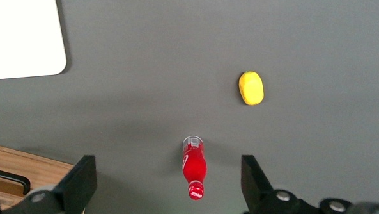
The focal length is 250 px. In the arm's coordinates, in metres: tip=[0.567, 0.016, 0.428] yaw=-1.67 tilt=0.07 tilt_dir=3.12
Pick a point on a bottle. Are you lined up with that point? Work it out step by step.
Bottle: at (193, 168)
Where the gripper would land: (177, 61)
Error right in the image ≈ 0.031 m
Error up in the image ≈ -0.199 m
Image right, in the arm's axes = (cos(yaw), sin(yaw)) = (cos(-1.67), sin(-1.67)) = (-0.099, -0.995)
Image up, in the arm's axes = (-sin(yaw), cos(yaw)) = (0.995, -0.099)
Move = error right * image right + error up * image up = 0.031 * (-0.099, -0.995) + (-0.199) * (0.995, -0.099) = (-0.201, -0.011) m
Goal = tip + move = (0.567, 0.016) + (-0.201, -0.011) = (0.366, 0.005) m
Length of the move = sqrt((-0.201)^2 + (-0.011)^2) = 0.201 m
Lined up (within 0.02 m)? 0.201 >= 0.02, so no
